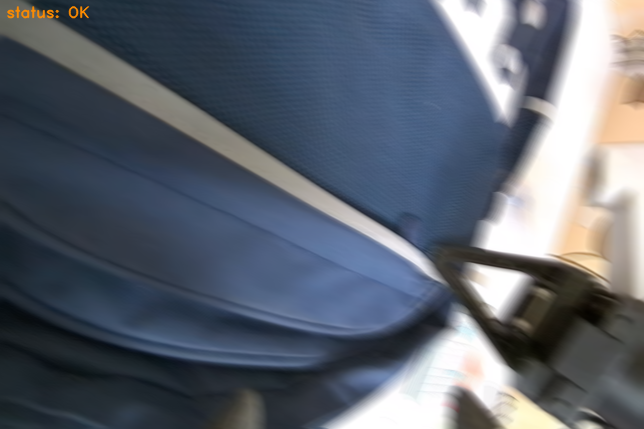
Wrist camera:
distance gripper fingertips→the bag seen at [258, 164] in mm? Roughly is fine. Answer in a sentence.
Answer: The distance separating the bag seen at [258, 164] from the fingertips is 99 millimeters.
